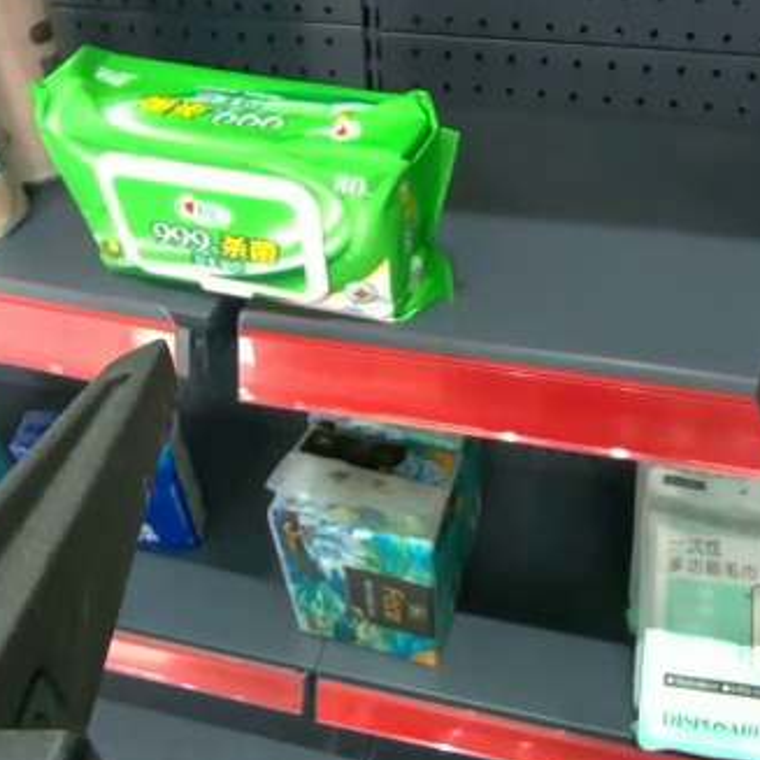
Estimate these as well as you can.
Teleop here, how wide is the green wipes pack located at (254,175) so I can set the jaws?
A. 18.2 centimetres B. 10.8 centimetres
B
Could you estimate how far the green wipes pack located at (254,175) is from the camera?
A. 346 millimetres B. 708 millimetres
A
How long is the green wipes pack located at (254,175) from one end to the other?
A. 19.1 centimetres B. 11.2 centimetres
A
